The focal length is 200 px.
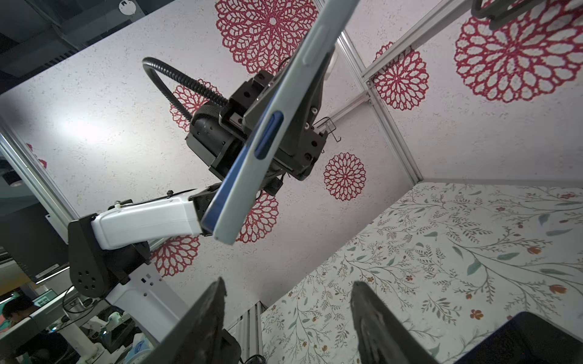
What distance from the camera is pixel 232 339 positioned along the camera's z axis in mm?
412

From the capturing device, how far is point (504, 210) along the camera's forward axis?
0.439 metres

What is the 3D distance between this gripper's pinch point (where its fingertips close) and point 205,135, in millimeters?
229

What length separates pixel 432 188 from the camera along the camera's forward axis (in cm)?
66.4

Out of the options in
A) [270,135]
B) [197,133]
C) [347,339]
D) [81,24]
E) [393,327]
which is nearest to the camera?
[393,327]

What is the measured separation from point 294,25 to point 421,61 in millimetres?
439

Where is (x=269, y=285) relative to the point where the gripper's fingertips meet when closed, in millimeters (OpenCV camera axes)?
(-71, 309, 627)

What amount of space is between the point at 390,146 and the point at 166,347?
878 millimetres

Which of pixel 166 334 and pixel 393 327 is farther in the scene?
pixel 166 334

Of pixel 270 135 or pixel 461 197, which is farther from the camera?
pixel 461 197

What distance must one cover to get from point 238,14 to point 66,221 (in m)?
0.797

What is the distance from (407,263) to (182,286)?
67.2 centimetres

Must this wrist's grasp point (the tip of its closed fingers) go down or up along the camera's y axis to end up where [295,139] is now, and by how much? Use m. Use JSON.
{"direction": "up", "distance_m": 0.080}

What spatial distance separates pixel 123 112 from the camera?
0.631m

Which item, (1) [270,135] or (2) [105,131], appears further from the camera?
(2) [105,131]

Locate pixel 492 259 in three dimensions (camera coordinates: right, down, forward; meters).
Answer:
(0.369, 0.141, 0.370)

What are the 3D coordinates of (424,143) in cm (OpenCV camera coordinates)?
(46.5, -10.7, 70.6)

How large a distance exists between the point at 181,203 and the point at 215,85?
50.8cm

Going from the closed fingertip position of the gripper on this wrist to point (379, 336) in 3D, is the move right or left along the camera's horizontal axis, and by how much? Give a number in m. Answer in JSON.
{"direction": "right", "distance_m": 0.030}

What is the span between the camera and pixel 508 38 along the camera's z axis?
0.400 metres

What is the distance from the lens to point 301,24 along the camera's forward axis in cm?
73.6

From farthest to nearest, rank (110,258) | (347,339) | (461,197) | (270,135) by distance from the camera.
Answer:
(461,197) → (347,339) → (110,258) → (270,135)

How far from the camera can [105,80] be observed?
621mm

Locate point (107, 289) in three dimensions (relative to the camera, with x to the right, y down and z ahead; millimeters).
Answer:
(-306, 177, 341)

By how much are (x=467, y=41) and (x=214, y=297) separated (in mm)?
658

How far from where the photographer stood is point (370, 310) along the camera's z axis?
0.074m

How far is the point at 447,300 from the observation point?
35.8cm
